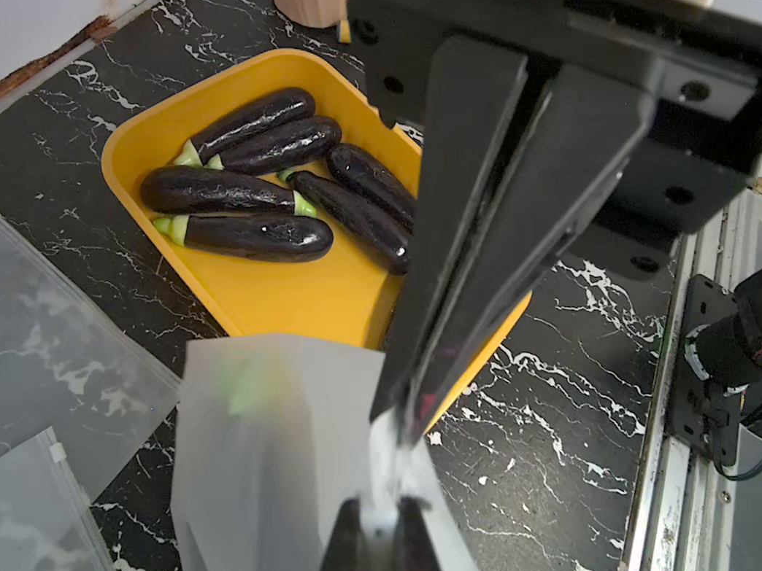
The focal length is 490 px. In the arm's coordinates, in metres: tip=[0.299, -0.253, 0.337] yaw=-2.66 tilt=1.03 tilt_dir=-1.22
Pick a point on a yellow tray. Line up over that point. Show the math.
Yellow tray: pixel (303, 292)
Spot straight below the gripper: (288, 558)
Error right in the image ≈ -0.005 m (as if seen from straight overhead; perspective puts the point's pixel right of the landing spot)
Error up in the image ≈ 0.201 m
Image right, in the arm's axes = (cos(yaw), sin(yaw)) = (cos(-2.66), sin(-2.66)) = (-0.886, -0.463)
Image up, in the arm's axes = (-sin(yaw), cos(yaw)) = (0.463, -0.886)
Move = error right · image right + error up · image up = -0.005 · (-0.886, -0.463) + 0.201 · (0.463, -0.886) = (0.097, -0.176) m
New position = tip + move = (0.299, -0.253) + (0.097, -0.176) = (0.396, -0.429) m
Distance to move = √(0.097² + (-0.176)²) = 0.201 m
Lined up before the move (within 0.02 m)? 0.201 ≥ 0.02, so no
